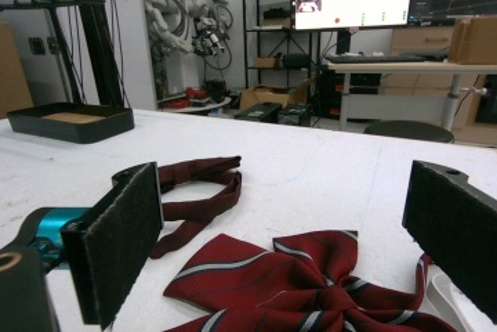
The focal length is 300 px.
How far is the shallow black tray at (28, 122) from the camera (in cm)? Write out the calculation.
Actual size ≈ 19.8 cm
Edge pixels: (8, 117), (133, 127)
Apparent size = √((133 - 8)² + (127 - 117)²) = 125 px
Distance = focal length × actual size / apparent size = 300 × 19.8 / 125 = 47.5 cm
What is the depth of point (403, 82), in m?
2.217
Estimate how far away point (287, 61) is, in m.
2.922
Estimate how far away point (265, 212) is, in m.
0.249
